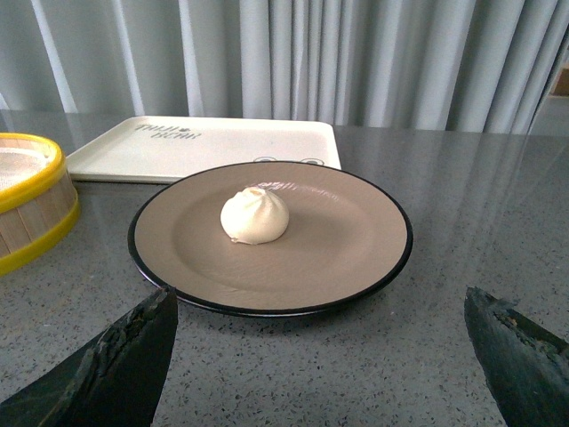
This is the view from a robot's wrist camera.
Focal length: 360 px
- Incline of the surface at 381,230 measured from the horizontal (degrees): 28°
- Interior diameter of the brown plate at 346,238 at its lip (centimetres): 20 cm
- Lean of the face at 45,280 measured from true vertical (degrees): 90°
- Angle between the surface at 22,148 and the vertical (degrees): 10°
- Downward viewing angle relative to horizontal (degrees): 29°
